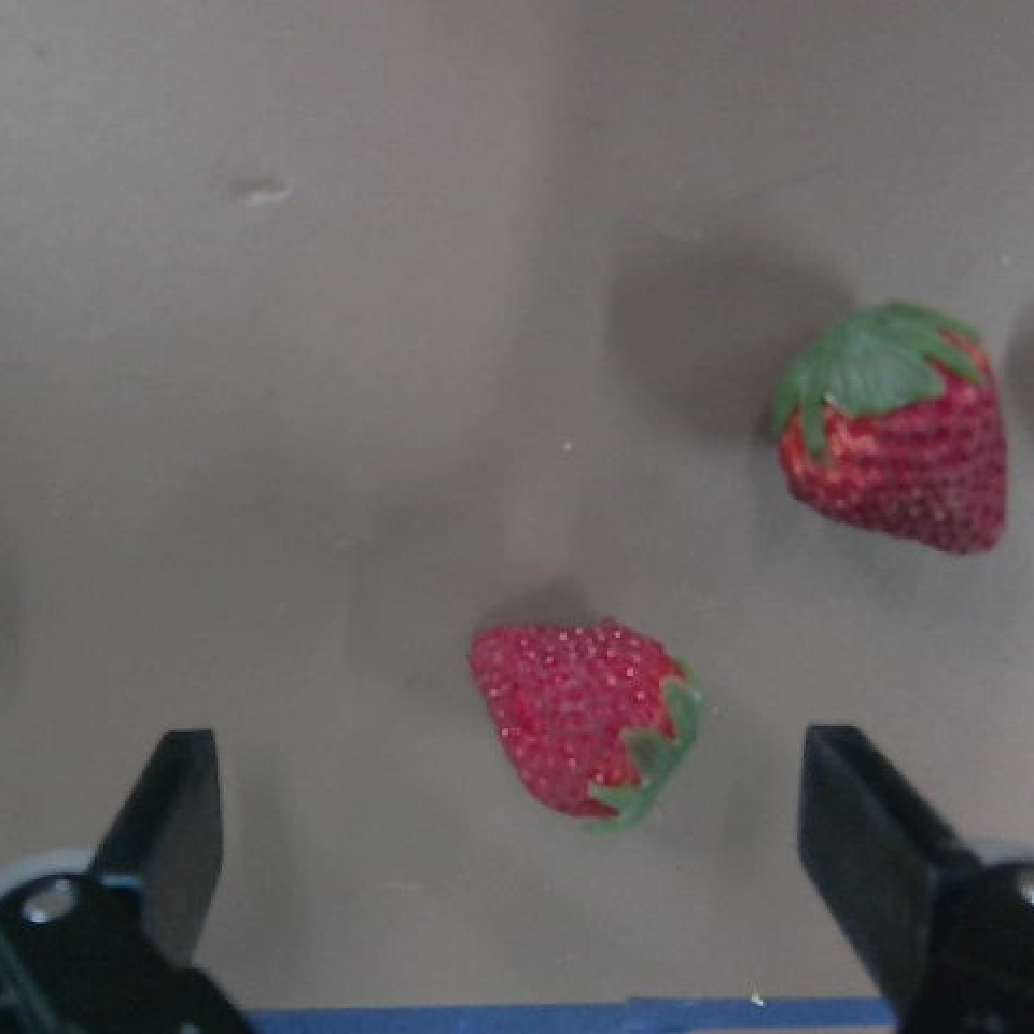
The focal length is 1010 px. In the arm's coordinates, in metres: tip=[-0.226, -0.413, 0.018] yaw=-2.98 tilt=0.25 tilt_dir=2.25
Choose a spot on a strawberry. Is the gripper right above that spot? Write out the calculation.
Strawberry: pixel (888, 431)
Going straight down, the gripper lands at: (508, 758)
Error right in the picture ≈ 0.049 m
Error up in the picture ≈ 0.055 m
Picture right, in the arm's axes = (cos(yaw), sin(yaw)) = (cos(-2.98), sin(-2.98)) = (-0.987, -0.161)
Picture up, in the arm's axes = (-sin(yaw), cos(yaw)) = (0.161, -0.987)
Move = error right * picture right + error up * picture up = 0.049 * (-0.987, -0.161) + 0.055 * (0.161, -0.987) = (-0.040, -0.062) m
Goal = tip + move = (-0.226, -0.413) + (-0.040, -0.062) = (-0.266, -0.475) m
Distance to move = sqrt((-0.040)^2 + (-0.062)^2) = 0.074 m
Lined up (within 0.02 m)? 0.074 >= 0.02, so no
